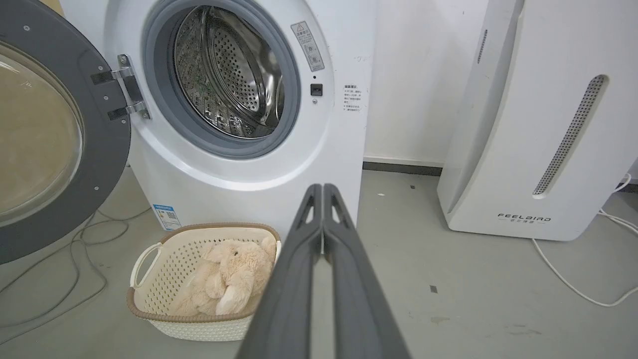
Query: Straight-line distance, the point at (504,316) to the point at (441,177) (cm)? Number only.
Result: 45.4
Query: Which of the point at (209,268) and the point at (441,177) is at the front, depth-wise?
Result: point at (209,268)
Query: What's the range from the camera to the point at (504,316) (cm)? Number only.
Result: 56.2
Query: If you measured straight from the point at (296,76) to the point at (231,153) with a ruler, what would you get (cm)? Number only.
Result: 24.8
